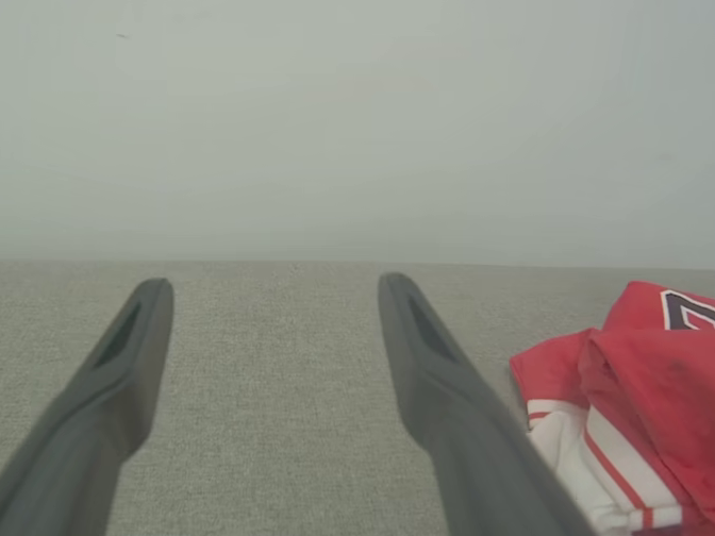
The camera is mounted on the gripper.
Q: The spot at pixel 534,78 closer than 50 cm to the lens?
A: nope
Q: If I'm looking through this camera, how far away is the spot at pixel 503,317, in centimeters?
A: Its depth is about 41.1 cm.
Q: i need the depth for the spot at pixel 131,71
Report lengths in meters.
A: I'd say 0.492 m.
